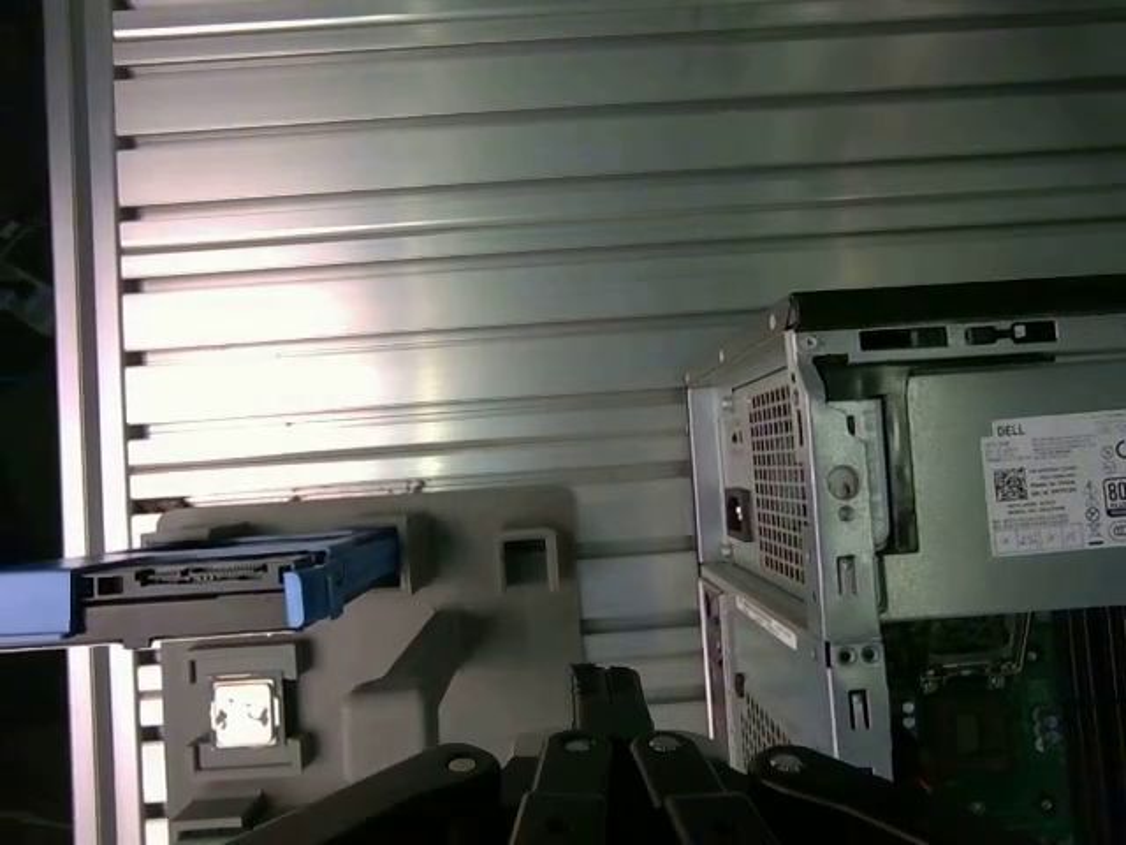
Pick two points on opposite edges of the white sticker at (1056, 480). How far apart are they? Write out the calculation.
True size: about 4.2 cm
Edge pixels: (1051, 417), (1063, 552)
Size in pixels = sqrt((1063 - 1051)^2 + (552 - 417)^2) = 136 px
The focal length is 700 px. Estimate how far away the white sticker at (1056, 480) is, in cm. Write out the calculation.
Depth = focal length * true size / size in pixels = 700 * 4.2 / 136 = 21.6 cm
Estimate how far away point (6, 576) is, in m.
0.209
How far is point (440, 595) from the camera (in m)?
0.362
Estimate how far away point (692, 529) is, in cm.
37.2
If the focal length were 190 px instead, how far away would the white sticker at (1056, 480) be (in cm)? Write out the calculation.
Depth = focal length * true size / size in pixels = 190 * 4.2 / 136 = 5.9 cm
